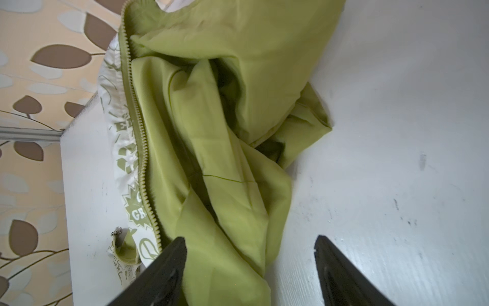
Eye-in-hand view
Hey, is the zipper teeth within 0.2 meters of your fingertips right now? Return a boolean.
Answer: True
